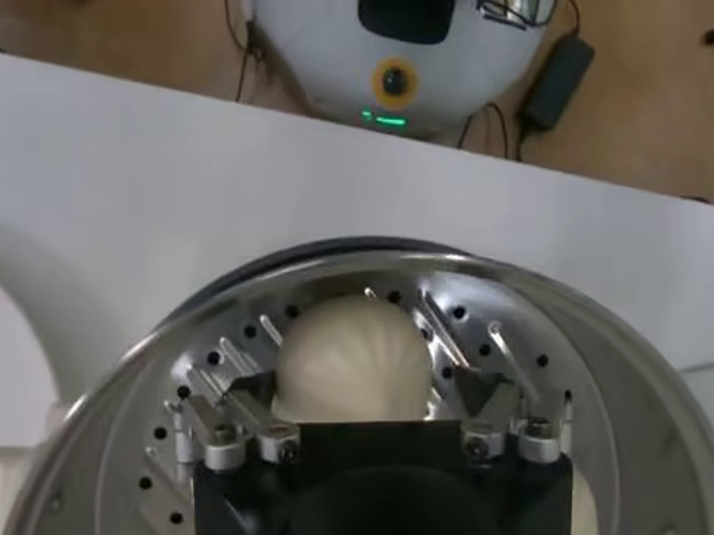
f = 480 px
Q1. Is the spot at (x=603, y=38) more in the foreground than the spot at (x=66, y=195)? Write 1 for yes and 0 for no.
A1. 0

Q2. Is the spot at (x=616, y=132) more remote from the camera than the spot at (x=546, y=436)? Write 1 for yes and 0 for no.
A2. 1

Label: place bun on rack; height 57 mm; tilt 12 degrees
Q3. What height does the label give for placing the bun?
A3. The label gives a height of 57 mm.

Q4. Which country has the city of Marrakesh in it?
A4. Marrakesh is in Morocco.

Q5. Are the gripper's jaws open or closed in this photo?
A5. They are open.

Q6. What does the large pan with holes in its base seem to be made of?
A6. It seems to be made of shiny metal, such as stainless steel.

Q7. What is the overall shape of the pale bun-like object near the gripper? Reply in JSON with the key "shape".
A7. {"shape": "round"}

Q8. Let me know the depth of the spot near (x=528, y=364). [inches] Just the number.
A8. 10.0

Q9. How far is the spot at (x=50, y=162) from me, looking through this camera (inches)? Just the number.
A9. 14.2

